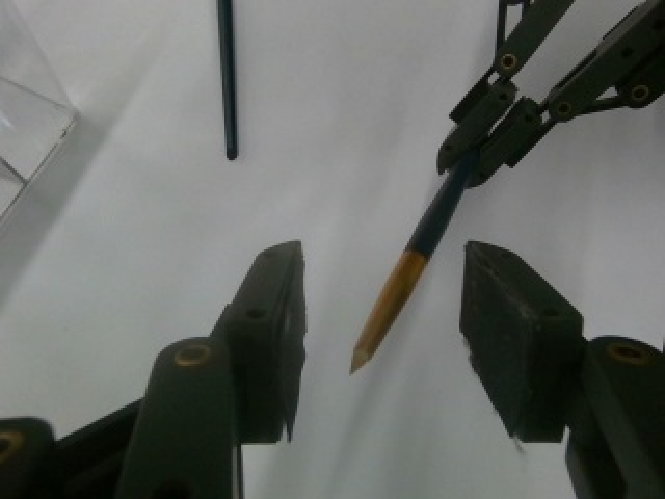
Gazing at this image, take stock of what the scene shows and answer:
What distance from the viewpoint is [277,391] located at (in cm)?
7.7

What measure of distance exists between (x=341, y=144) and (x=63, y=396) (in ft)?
0.552

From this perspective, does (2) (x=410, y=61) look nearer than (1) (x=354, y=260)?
No

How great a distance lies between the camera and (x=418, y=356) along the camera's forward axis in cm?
21.1

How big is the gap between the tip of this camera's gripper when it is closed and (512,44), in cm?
9.9

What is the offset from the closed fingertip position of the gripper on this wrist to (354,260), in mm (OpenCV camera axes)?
(-1, -2, 105)

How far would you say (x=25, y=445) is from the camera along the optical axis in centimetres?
5.6

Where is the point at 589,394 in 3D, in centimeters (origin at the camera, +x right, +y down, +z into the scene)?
(3.9, 2.2, 6.8)

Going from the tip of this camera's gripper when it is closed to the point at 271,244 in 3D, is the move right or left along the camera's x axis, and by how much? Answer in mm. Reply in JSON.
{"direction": "left", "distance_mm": 41}

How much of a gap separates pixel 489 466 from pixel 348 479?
0.066 meters

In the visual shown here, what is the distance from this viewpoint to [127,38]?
0.754 ft

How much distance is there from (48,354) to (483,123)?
0.629 feet

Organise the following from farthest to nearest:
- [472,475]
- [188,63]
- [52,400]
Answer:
[188,63]
[472,475]
[52,400]

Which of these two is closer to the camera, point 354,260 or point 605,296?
point 354,260

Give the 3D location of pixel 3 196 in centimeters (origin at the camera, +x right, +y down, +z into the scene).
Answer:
(-13.8, -2.2, 19.1)

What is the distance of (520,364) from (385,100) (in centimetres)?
20.2

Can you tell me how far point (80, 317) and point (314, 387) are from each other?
0.336 ft

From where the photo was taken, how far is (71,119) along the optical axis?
0.688 ft

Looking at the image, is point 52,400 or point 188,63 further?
point 188,63

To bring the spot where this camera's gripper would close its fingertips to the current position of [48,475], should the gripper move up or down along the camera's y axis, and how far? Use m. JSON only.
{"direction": "down", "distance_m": 0.021}

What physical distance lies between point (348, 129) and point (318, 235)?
0.205ft

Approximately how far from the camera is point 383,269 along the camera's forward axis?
0.723 ft

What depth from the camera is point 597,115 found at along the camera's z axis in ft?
0.907

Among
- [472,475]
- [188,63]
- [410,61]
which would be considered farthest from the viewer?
[410,61]

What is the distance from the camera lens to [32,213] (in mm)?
196

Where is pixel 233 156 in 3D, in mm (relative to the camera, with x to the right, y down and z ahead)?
(-48, -45, 221)

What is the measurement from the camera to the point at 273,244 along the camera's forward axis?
213 mm
